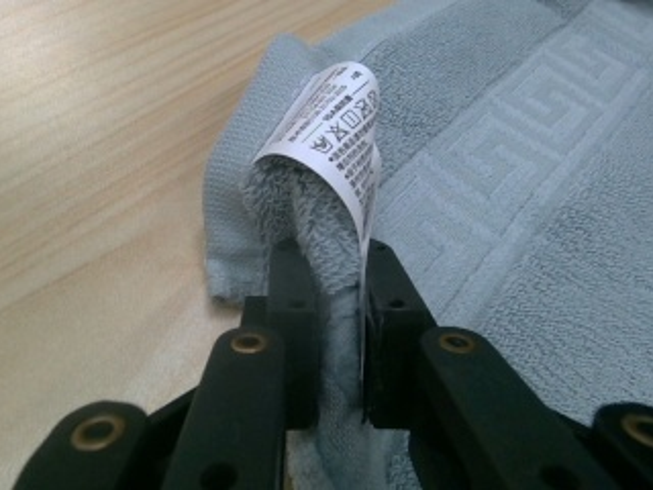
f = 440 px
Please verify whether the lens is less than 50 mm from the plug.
plug not found

